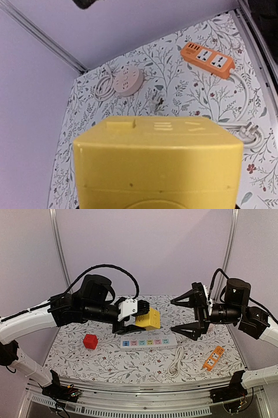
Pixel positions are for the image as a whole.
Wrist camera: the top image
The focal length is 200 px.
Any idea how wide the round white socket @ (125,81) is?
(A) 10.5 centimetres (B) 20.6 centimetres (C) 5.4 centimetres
A
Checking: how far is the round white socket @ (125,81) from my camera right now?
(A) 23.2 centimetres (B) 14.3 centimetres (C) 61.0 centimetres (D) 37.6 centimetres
C
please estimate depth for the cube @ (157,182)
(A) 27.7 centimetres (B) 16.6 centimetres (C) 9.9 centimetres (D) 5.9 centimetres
D
